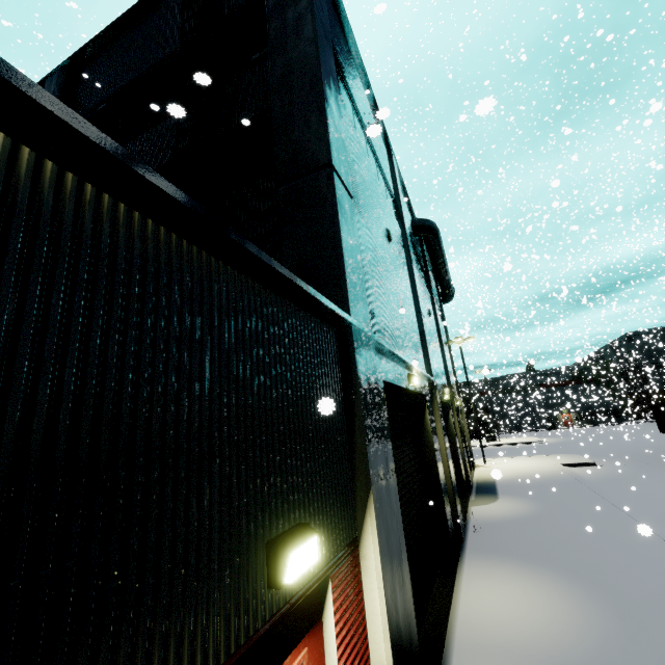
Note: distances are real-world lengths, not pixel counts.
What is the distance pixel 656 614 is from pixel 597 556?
8.79ft

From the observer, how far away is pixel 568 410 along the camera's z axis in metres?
62.8

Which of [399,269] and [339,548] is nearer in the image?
[339,548]

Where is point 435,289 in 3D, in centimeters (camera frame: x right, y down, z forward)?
(861, -359, 2769)

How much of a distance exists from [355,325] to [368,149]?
340 inches

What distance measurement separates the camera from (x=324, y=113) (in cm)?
529

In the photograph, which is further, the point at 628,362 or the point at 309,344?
the point at 628,362

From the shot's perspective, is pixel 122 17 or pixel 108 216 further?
pixel 122 17

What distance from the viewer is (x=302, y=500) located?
2.80m

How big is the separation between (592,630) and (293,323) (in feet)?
23.8

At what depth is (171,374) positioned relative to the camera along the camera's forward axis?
184 centimetres

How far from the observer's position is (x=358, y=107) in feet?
32.1

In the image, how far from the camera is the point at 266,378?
2670 mm

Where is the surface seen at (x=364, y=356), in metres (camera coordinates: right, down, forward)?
(0.43, 0.33, 4.51)

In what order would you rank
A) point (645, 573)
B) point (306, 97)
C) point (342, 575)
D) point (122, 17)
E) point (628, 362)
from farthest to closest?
point (628, 362) > point (122, 17) > point (645, 573) > point (306, 97) > point (342, 575)

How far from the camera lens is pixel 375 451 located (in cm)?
414

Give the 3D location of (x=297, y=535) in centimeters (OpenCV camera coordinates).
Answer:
(-26, 149, 244)

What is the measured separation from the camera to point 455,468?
54.7ft

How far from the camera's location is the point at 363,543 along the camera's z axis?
3.61 metres

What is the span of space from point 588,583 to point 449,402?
426 inches

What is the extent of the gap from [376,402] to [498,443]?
4563 cm

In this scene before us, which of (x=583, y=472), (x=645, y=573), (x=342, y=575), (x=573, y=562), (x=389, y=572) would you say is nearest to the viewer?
(x=342, y=575)

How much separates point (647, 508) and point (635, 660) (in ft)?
34.5
